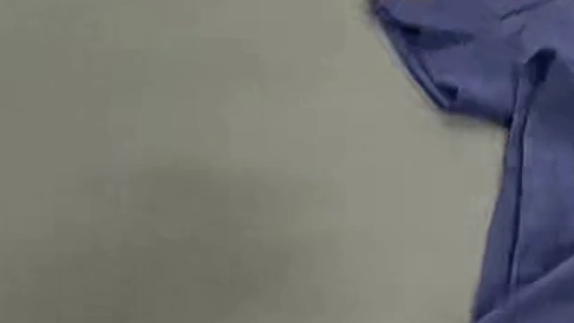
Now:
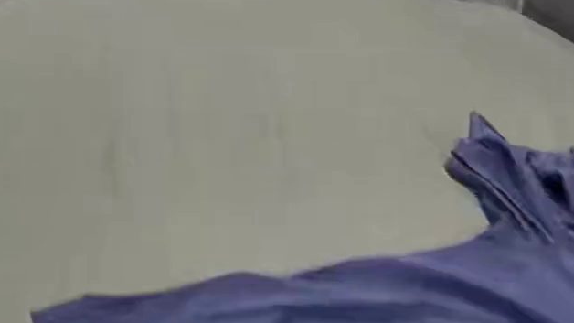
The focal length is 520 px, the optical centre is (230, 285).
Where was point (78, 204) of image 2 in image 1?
out of view
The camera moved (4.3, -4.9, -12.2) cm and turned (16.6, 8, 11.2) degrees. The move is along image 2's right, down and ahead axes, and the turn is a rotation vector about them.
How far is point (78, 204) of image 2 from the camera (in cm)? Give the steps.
In image 1: out of view, so can't triangulate
Depth by eye ≈ 40.3 cm
